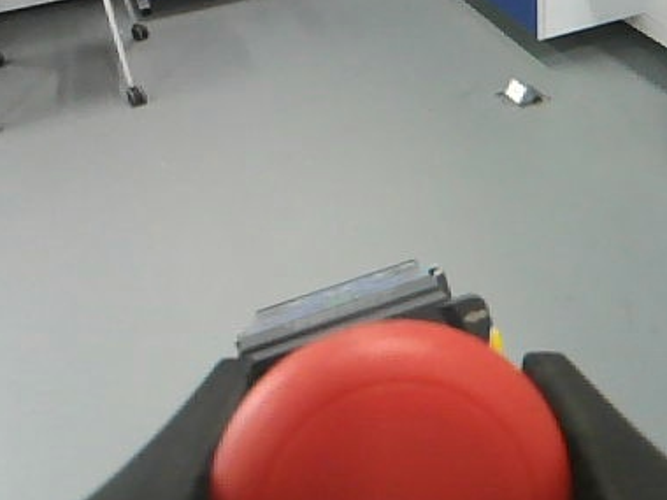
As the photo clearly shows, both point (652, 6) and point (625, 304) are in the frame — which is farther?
point (652, 6)

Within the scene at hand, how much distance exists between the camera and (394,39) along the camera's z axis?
2769mm

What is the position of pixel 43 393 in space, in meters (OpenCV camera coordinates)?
(-0.537, 0.265, 1.683)

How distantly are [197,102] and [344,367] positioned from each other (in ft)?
8.415

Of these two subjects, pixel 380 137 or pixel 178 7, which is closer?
pixel 380 137

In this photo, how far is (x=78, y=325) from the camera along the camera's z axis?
1828 mm

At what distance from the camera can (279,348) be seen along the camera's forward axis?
160mm

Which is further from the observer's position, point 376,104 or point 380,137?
point 376,104

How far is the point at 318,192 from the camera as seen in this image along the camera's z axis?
6.922 feet

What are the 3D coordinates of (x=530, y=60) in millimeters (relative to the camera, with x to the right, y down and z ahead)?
(589, -566, 2529)

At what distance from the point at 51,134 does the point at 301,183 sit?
33.28 inches

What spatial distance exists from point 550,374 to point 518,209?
74.04 inches

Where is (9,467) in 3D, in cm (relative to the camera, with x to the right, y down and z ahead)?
(-54.7, 36.7, 155.2)

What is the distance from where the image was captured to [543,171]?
205.5 centimetres

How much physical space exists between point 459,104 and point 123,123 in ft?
3.175

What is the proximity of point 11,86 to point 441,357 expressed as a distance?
9.822 feet

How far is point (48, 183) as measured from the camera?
2.320m

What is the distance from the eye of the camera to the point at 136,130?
8.162 feet

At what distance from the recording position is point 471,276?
1784 mm

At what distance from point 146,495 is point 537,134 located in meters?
2.198

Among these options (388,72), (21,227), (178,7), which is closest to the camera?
(21,227)

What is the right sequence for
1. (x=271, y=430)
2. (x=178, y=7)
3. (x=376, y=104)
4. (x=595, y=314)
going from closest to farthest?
(x=271, y=430) < (x=595, y=314) < (x=376, y=104) < (x=178, y=7)

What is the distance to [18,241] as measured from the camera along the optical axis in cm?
211.7
